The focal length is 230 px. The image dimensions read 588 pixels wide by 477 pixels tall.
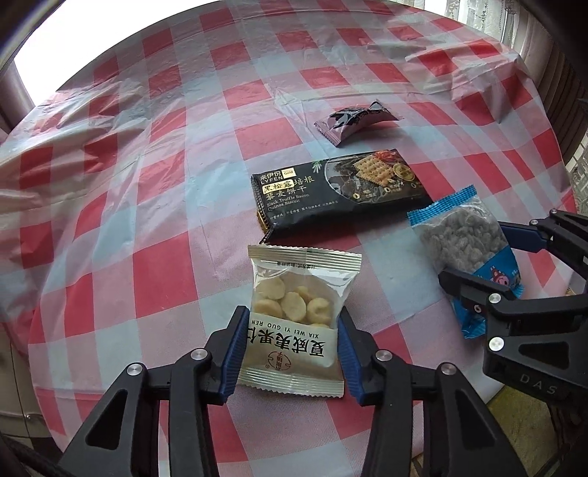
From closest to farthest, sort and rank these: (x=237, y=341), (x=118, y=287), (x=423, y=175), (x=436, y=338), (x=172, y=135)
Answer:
(x=237, y=341)
(x=436, y=338)
(x=118, y=287)
(x=423, y=175)
(x=172, y=135)

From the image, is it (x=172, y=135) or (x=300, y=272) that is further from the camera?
(x=172, y=135)

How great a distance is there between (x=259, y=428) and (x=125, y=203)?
0.226m

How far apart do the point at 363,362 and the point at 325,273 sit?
5.6 centimetres

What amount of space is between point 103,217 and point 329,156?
23.5cm

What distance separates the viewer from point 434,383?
2.38 inches

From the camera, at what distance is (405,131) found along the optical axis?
19.3 cm

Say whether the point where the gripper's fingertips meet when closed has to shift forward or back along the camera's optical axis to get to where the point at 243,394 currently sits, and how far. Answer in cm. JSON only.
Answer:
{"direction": "back", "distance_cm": 2.0}

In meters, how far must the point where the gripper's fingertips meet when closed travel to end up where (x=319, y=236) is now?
0.053

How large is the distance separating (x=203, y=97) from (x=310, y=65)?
0.527ft

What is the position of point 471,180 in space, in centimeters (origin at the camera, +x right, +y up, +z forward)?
(18.0, 7.3, 16.3)

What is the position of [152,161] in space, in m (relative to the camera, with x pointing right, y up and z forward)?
(-0.152, 0.102, 0.202)

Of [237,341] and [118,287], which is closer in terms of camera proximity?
[237,341]

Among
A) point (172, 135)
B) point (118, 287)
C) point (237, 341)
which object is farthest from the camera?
point (172, 135)

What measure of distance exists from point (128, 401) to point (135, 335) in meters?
0.101

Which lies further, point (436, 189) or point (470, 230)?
point (436, 189)

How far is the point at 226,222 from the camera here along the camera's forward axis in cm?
15.9

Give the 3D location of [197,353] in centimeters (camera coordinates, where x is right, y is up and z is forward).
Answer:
(-3.5, -3.8, 7.5)

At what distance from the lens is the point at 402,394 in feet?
0.179

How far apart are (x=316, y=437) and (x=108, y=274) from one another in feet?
0.655

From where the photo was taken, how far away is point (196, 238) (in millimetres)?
155

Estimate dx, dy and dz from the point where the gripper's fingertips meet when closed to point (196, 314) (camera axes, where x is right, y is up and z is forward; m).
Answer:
(-0.060, -0.004, 0.002)

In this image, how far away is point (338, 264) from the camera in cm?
11.9

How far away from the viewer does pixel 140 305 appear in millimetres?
137

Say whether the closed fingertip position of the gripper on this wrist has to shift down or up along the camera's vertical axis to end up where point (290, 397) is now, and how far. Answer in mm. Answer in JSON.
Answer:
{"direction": "down", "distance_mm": 46}

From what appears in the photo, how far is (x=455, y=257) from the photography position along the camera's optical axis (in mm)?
114

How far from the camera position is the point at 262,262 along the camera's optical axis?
0.422ft
